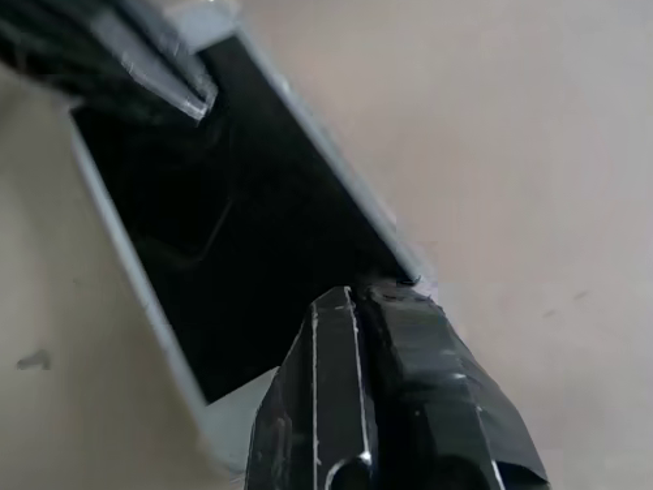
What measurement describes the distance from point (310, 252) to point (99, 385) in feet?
0.192

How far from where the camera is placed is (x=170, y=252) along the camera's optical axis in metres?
0.122

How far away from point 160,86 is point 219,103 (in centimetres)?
2.2

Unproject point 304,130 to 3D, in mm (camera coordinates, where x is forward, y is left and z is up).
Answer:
(133, 6, 29)

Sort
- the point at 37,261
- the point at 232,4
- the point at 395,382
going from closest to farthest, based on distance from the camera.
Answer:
the point at 395,382 < the point at 37,261 < the point at 232,4

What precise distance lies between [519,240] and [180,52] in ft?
0.305

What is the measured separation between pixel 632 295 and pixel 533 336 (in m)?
0.026

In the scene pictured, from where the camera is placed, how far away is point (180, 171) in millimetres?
130

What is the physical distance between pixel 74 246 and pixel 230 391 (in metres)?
0.058

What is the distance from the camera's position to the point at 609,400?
0.113 meters

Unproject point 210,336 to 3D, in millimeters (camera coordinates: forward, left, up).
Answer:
(113, 26, -21)

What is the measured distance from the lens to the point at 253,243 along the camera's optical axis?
0.121 m

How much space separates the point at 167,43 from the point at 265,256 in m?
0.055

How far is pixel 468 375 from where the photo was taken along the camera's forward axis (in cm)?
6.5

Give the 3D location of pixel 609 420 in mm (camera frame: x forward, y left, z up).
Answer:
(112, -61, -38)

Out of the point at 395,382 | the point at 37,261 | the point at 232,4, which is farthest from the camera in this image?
the point at 232,4

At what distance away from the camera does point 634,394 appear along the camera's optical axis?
0.114 m

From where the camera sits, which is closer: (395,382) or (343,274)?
(395,382)

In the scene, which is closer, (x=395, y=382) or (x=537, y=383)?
(x=395, y=382)

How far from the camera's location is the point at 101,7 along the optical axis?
0.113 m

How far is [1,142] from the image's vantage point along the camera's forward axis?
143mm

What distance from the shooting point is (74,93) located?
0.389 ft

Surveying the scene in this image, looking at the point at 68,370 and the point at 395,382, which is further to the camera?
the point at 68,370
